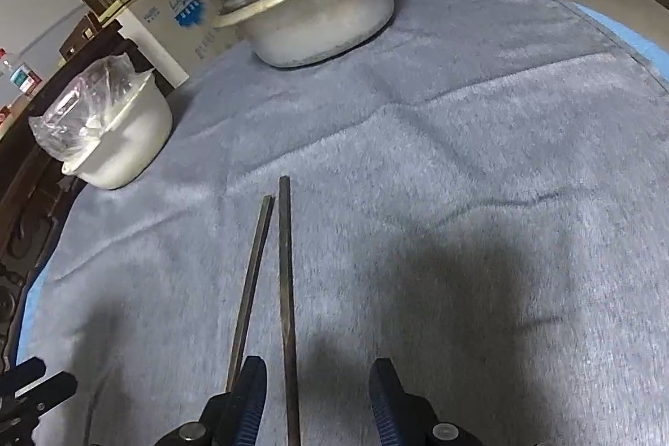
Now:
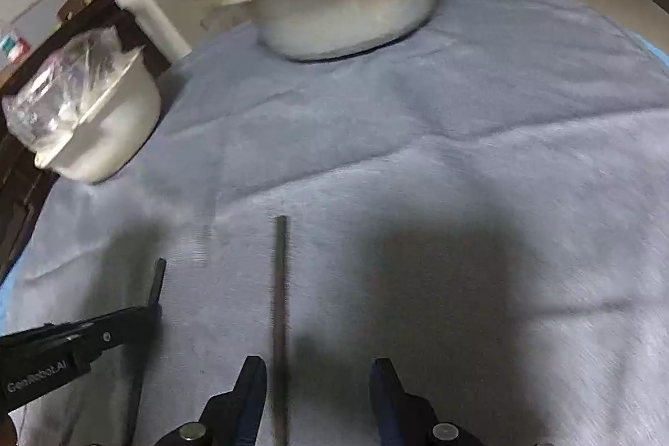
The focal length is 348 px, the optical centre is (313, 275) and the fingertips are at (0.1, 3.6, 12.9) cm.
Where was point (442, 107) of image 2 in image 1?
[402, 85]
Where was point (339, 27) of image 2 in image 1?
[315, 37]
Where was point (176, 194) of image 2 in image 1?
[193, 179]
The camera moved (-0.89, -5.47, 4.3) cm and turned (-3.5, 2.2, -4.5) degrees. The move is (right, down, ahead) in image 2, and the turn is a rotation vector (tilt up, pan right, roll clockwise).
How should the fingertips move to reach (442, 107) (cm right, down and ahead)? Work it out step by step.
Same point in image 1: (402, 85)
Lens distortion: too large to triangulate
Depth ≈ 19.6 cm
Right of the camera ≈ 8.3 cm
Down from the camera ≈ -10.9 cm
Offset = (right, down, depth) − fingertips = (8.3, -10.9, 19.6) − (0.1, 3.6, 12.9) = (8.2, -14.5, 6.7) cm
Is that point where the fingertips would close? no
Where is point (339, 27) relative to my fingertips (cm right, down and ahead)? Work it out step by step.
Same point in image 1: (315, 37)
Lens distortion: too large to triangulate
Depth ≈ 22.8 cm
Right of the camera ≈ 2.1 cm
Down from the camera ≈ -19.9 cm
Offset = (right, down, depth) − fingertips = (2.1, -19.9, 22.8) − (0.1, 3.6, 12.9) = (2.0, -23.5, 9.9) cm
Is that point where the fingertips would close? no
